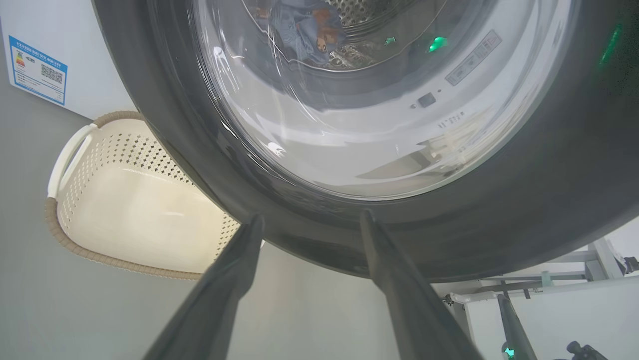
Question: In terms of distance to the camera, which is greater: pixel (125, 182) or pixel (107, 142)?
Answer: Pixel (125, 182).

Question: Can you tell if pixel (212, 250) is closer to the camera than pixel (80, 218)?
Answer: No.

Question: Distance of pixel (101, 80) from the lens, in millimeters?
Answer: Around 310 mm.

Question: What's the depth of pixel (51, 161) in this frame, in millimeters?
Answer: Around 345 mm.

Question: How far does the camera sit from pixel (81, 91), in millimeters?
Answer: Around 319 mm.

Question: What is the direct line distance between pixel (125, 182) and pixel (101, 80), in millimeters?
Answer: Around 162 mm.

